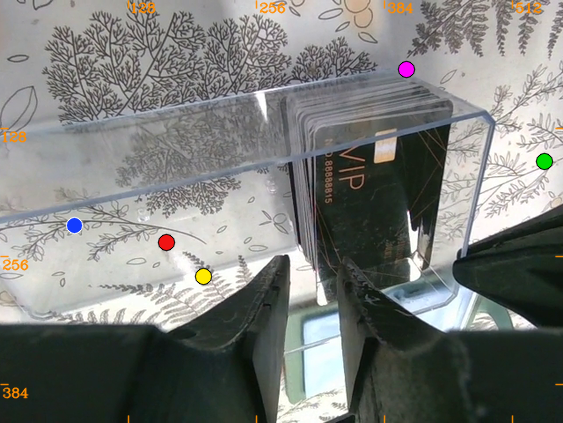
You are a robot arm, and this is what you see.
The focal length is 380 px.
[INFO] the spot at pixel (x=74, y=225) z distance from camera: 0.173 m
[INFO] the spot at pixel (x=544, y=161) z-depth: 0.222 m
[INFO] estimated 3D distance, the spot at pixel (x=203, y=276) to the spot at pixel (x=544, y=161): 0.217 m
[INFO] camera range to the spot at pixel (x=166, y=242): 0.189 m
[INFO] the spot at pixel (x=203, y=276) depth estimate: 0.206 m
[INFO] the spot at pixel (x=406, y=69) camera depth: 0.168 m
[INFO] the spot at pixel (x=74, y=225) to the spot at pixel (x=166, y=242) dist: 0.039 m
